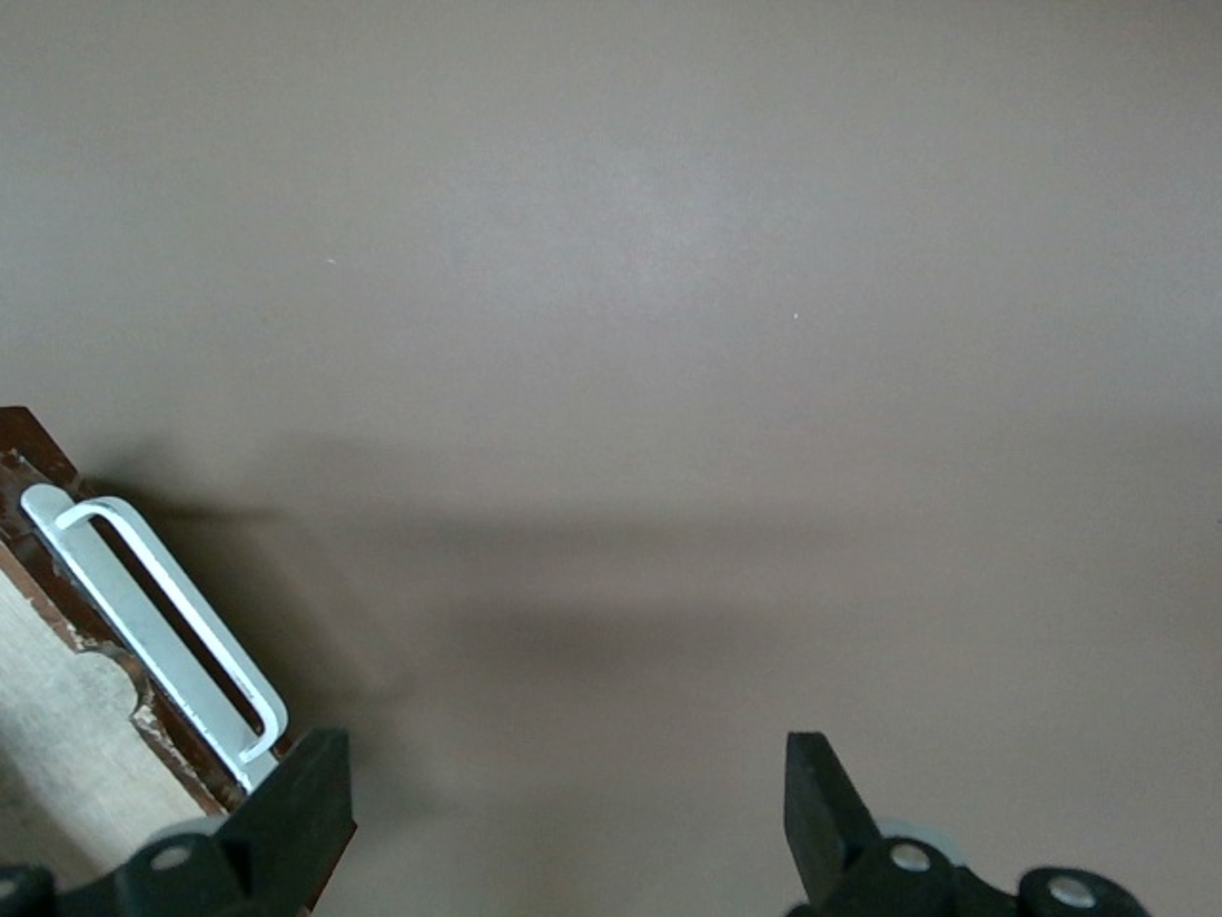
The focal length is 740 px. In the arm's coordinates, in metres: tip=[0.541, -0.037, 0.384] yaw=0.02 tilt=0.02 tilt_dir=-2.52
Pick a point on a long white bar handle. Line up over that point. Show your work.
Long white bar handle: at (79, 545)
Going straight down, the gripper lands at: (605, 447)
Offset right in the picture ≈ -0.276 m
Offset up in the picture ≈ -0.025 m
Picture right, in the arm's axes = (cos(yaw), sin(yaw)) = (cos(0.02), sin(0.02)) = (1.000, 0.020)
Picture up, in the arm's axes = (-sin(yaw), cos(yaw)) = (-0.020, 1.000)
Move = offset right × picture right + offset up × picture up = -0.276 × (1.000, 0.020) + (-0.025) × (-0.020, 1.000) = (-0.276, -0.031) m
Goal = tip + move = (0.541, -0.037) + (-0.276, -0.031) = (0.265, -0.068) m
Length of the move = √((-0.276)² + (-0.031)²) = 0.278 m
Lined up before moving (within 0.02 m)? 0.278 ≥ 0.02, so no
